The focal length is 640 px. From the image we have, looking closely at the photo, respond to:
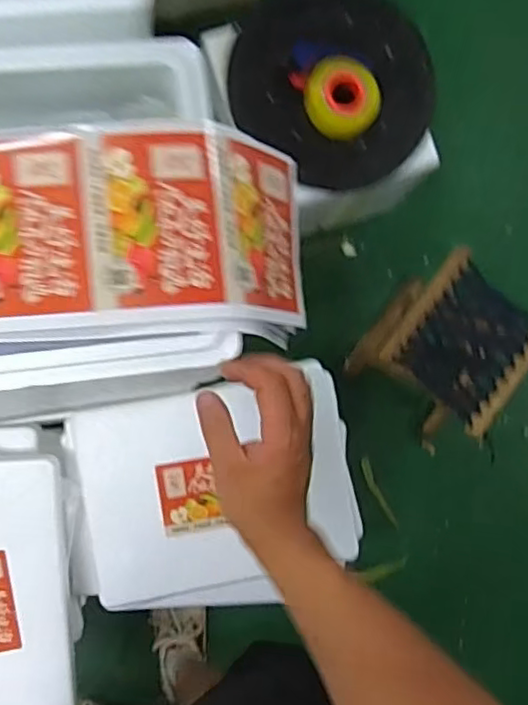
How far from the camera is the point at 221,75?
119.3 centimetres

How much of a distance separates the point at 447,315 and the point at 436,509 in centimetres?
48.2

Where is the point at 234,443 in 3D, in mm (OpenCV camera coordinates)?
(-22, 68, 457)

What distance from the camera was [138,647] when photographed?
4.145 ft

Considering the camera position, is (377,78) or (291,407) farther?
(377,78)

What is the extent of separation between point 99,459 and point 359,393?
0.831 m

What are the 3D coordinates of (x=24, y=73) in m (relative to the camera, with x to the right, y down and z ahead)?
(-0.192, -0.219, 0.528)

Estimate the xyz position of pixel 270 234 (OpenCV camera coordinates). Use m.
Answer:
(0.004, -0.094, 0.546)

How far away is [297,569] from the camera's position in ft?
1.457

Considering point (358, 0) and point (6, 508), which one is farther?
point (358, 0)

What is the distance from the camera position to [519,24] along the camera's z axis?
1.720 meters

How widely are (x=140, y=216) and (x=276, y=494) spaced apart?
0.746ft

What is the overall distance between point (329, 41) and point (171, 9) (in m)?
0.360

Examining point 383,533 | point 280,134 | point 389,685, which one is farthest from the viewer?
point 383,533

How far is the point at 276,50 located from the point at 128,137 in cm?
78.4

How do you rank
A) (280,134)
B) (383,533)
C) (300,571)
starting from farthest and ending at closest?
1. (383,533)
2. (280,134)
3. (300,571)

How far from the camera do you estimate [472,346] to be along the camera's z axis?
4.205 ft

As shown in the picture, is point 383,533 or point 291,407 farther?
point 383,533

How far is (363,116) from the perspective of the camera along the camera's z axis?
119.8 cm

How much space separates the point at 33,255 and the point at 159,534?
1.505ft

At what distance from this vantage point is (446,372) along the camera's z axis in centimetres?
128.6

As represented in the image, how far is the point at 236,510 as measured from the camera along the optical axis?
17.79 inches

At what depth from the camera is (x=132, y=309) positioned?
1.537 feet
